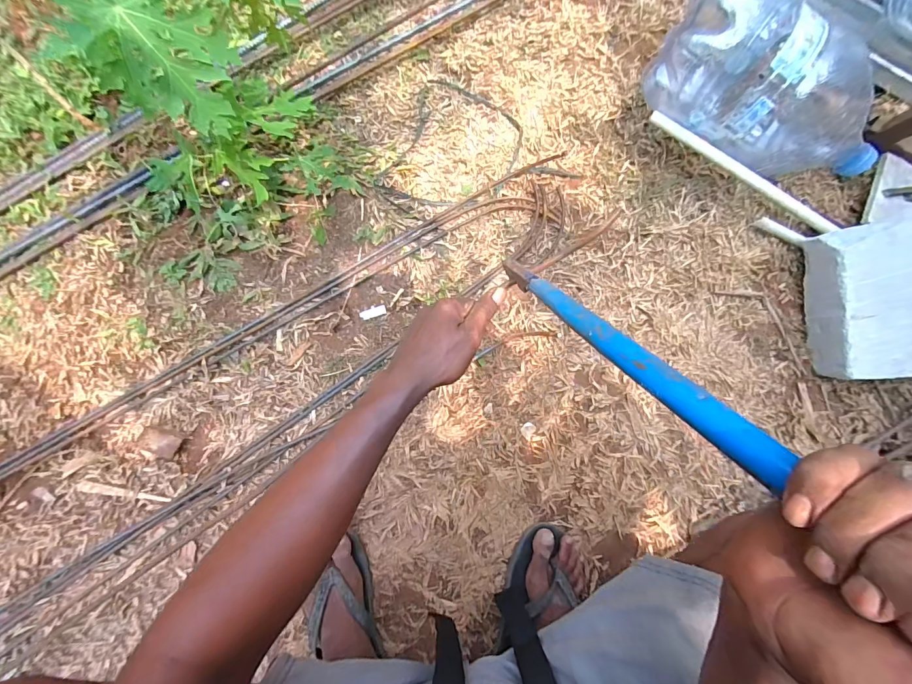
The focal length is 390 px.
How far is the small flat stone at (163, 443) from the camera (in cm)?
65.4
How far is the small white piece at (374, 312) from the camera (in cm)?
73.4
